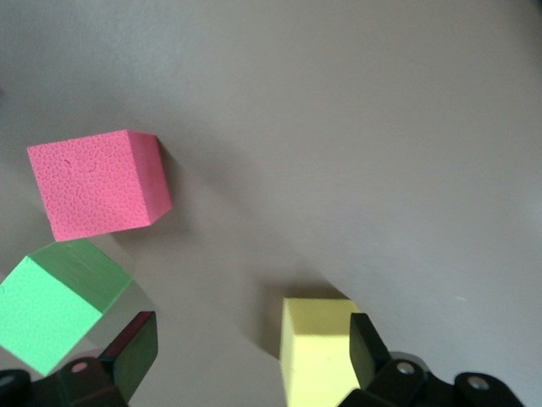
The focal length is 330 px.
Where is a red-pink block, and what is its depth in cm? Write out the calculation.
Position in the image: (97, 182)
Edge pixels: (92, 136), (109, 233)
Apparent size = sqrt((109 - 92)**2 + (233 - 136)**2) = 98 px
Real size ~ 6.0 cm
Depth = focal length * real size / apparent size = 330 * 6.0 / 98 = 20.2 cm
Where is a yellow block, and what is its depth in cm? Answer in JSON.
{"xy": [318, 353], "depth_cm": 23.1}
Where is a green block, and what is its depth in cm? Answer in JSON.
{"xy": [60, 305], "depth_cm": 20.9}
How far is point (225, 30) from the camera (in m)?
0.246
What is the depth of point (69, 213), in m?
0.201
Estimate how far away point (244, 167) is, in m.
0.265
